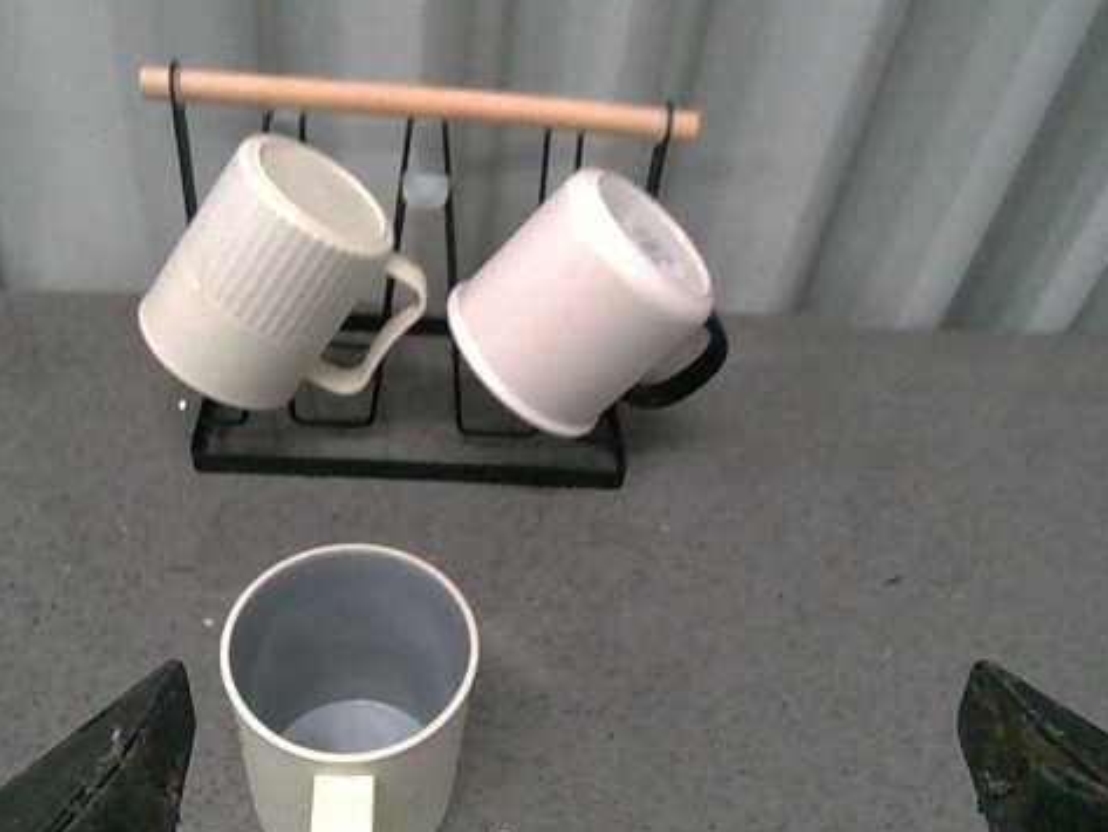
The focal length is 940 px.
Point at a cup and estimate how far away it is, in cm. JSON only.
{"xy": [350, 643], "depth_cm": 35.9}
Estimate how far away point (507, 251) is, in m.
0.416
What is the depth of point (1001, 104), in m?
0.544
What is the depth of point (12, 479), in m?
0.462
